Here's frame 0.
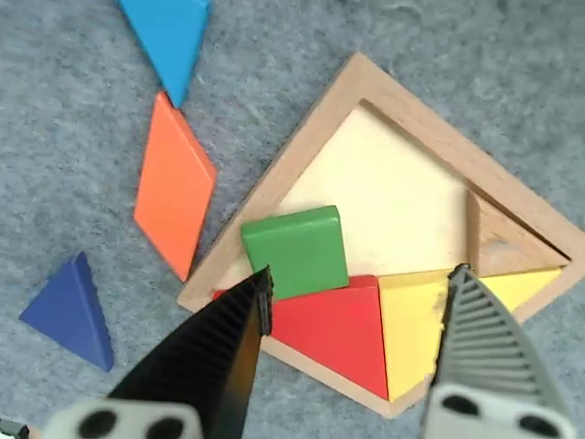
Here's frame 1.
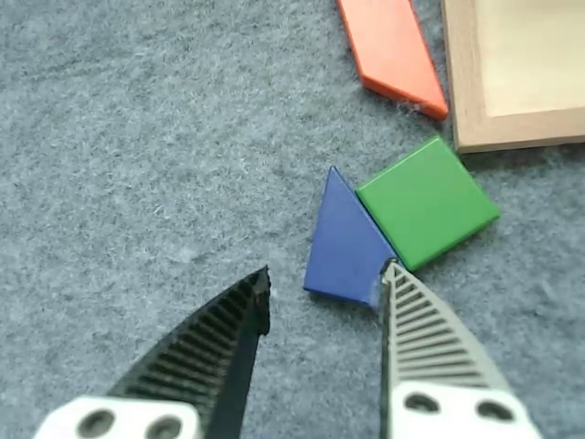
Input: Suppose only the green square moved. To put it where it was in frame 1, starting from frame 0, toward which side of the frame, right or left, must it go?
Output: right
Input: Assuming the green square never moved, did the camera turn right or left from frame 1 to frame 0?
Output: right
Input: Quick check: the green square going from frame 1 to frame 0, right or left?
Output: left
